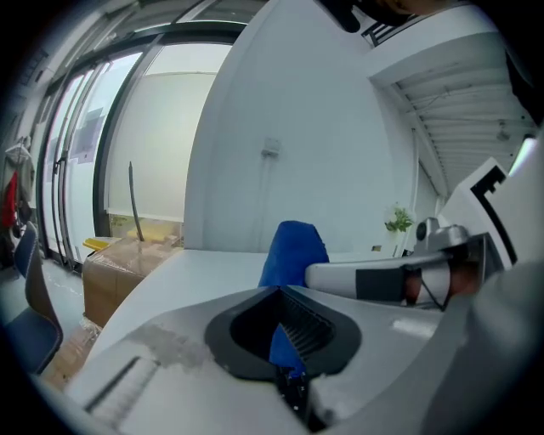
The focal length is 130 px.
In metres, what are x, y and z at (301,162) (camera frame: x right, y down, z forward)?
(0.137, -0.311, 0.650)

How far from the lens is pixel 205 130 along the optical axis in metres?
0.466

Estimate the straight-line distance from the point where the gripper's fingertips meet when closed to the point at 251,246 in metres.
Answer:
0.563

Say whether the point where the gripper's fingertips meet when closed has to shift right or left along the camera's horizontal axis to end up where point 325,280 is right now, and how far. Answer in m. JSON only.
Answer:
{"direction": "right", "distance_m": 0.032}

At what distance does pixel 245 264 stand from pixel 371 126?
132.6 centimetres

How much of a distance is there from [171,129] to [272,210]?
3.088 ft

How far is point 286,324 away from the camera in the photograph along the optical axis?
0.298 ft

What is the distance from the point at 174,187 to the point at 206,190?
1.483 feet

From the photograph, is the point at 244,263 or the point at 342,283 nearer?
the point at 342,283

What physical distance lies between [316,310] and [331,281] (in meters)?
0.032

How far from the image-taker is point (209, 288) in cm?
27.4

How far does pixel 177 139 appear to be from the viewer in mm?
679

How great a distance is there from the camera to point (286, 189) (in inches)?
25.78

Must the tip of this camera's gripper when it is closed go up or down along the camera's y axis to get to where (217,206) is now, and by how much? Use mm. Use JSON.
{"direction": "up", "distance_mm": 119}

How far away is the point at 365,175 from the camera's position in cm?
81.3

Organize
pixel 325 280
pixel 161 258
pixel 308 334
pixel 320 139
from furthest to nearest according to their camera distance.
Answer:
pixel 320 139 → pixel 161 258 → pixel 325 280 → pixel 308 334

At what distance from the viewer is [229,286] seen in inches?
11.70

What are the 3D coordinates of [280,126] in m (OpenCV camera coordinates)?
(0.022, -0.488, 0.577)

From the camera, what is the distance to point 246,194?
0.598 meters

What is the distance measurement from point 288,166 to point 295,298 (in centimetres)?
64.7

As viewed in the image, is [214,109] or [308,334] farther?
[214,109]

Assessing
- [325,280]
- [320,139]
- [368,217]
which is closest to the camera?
[325,280]

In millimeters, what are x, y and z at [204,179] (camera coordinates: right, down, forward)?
(-317, -180, 512)

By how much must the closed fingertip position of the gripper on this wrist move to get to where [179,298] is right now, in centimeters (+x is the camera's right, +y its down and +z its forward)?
(-21.6, 11.7, 10.4)

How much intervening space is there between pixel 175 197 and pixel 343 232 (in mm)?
1204

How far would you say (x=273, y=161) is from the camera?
60.6 cm
